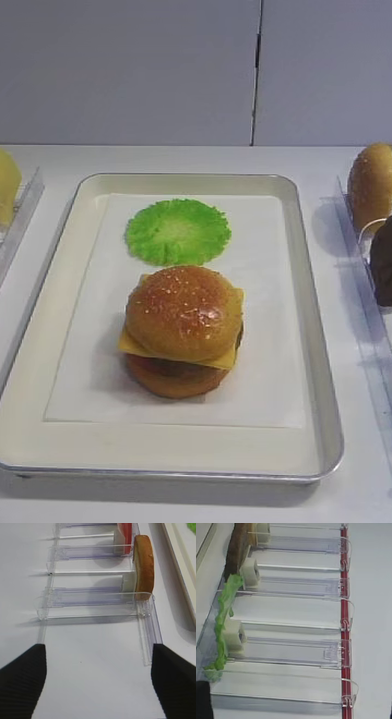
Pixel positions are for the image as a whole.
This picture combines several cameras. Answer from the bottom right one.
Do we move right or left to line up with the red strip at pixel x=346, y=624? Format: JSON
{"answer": "right"}
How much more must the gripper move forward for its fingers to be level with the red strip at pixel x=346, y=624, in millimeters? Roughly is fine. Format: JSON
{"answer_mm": 239}
